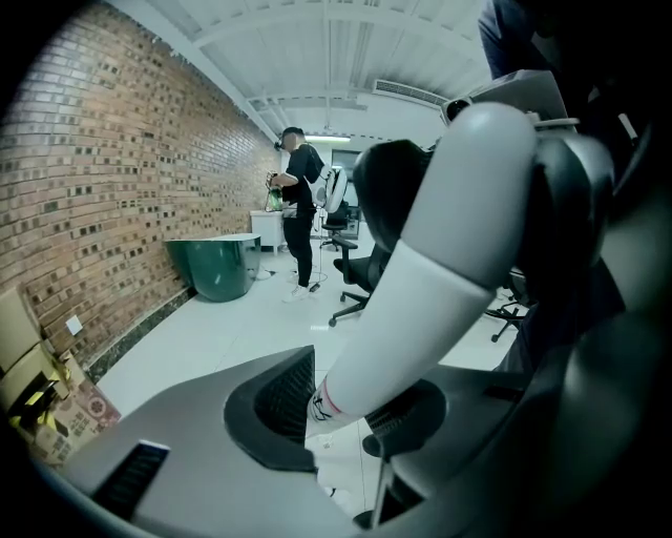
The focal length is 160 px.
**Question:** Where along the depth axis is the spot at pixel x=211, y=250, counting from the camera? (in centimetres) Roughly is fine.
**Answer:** The spot at pixel x=211, y=250 sits about 105 centimetres away.

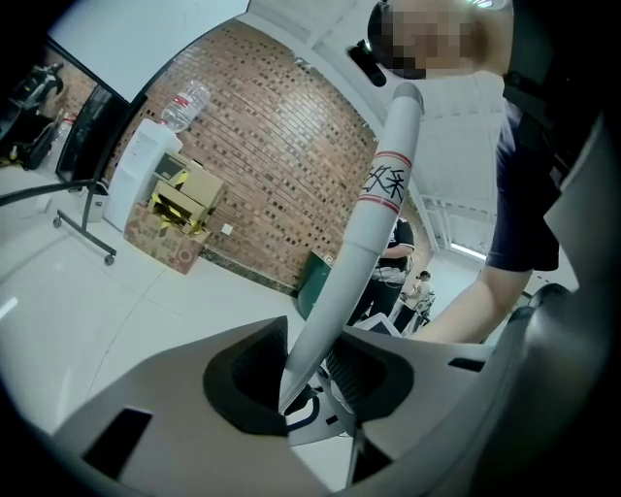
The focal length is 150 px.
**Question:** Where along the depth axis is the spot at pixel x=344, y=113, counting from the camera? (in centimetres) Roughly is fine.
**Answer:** The spot at pixel x=344, y=113 sits about 143 centimetres away.

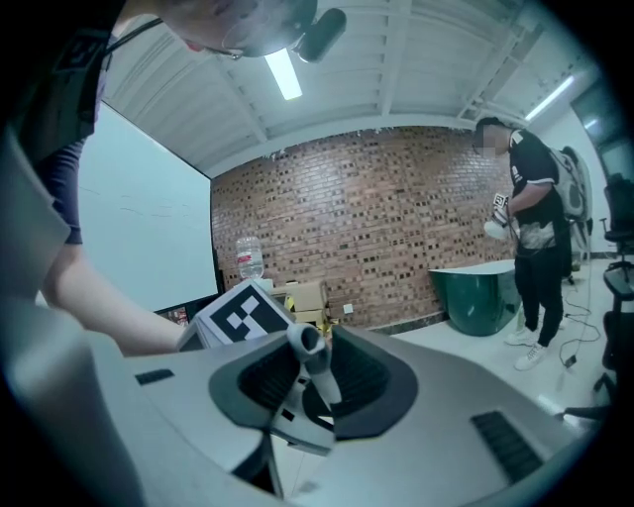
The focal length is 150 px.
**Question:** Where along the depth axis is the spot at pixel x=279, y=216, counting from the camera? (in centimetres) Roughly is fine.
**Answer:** The spot at pixel x=279, y=216 sits about 170 centimetres away.

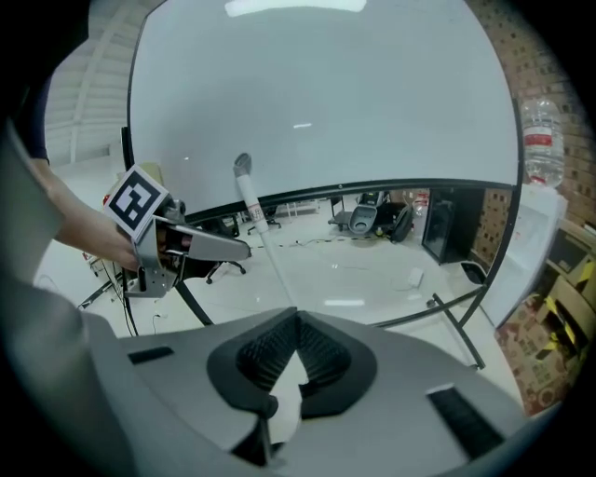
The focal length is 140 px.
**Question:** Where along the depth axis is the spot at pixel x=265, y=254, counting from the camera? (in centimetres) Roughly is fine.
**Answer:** The spot at pixel x=265, y=254 sits about 179 centimetres away.

